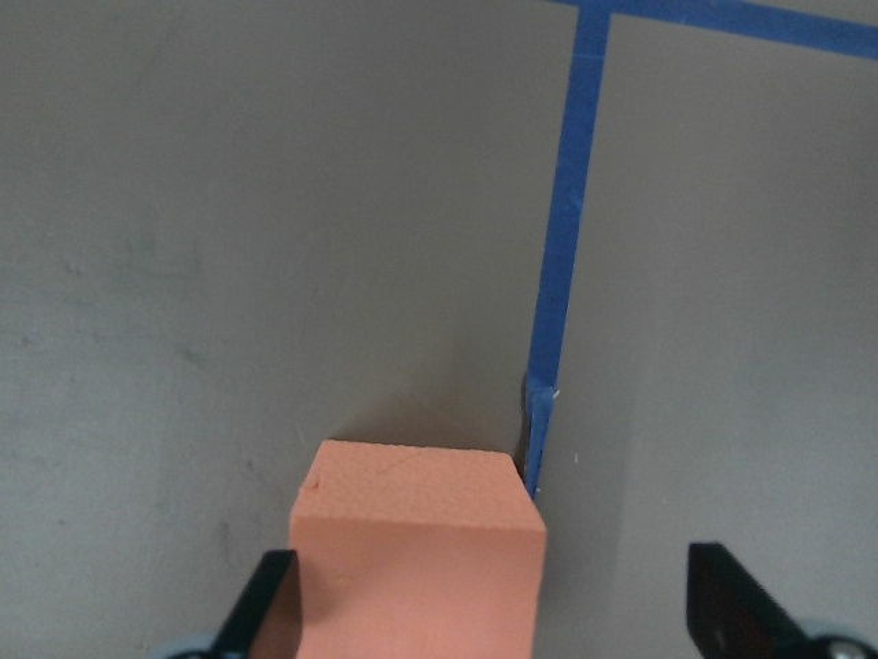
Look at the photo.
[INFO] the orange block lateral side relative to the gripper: left
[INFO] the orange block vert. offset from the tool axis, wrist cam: up 0.5 inches
